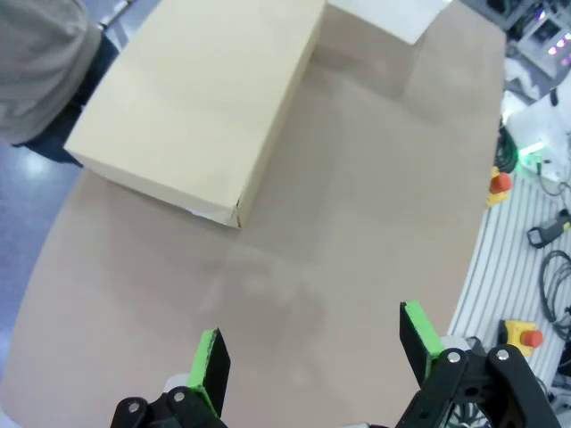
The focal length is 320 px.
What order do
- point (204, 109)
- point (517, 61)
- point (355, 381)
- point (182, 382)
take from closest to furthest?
point (182, 382), point (204, 109), point (355, 381), point (517, 61)

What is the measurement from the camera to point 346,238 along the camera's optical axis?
1.450 ft

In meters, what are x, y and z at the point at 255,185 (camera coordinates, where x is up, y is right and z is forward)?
(0.042, -0.039, 0.387)

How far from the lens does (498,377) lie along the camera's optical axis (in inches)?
2.95

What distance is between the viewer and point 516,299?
0.600 meters

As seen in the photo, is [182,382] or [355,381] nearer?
[182,382]

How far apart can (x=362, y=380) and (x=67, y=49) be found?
78.6 centimetres

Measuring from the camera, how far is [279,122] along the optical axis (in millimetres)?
396

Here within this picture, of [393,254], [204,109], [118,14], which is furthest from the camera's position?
[118,14]

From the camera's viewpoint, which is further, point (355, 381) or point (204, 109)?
point (355, 381)

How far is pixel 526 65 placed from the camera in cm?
169.2

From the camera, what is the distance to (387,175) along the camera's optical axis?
46.8 cm

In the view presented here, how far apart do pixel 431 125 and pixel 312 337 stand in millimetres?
389

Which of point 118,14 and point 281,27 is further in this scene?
point 118,14

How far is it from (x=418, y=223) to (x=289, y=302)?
0.224 m

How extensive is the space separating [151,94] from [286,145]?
20.6cm

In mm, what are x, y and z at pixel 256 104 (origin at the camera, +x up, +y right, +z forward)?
(124, -34, 333)

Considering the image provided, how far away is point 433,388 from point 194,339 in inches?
14.67

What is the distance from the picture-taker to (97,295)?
0.385 metres

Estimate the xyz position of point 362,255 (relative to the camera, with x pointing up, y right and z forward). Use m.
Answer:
(-0.049, 0.103, 0.440)

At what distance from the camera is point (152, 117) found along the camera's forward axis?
1.036ft

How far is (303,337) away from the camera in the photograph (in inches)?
16.12

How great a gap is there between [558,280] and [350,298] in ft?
2.108
